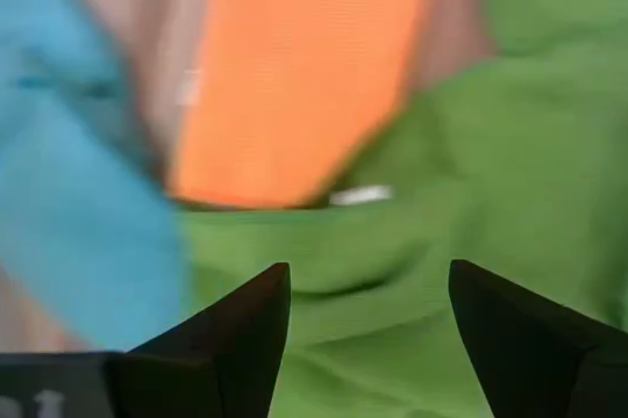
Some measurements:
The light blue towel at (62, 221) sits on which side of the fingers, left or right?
I'm going with left.
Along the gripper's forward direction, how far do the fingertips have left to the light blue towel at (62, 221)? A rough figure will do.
Around 3 inches to go.
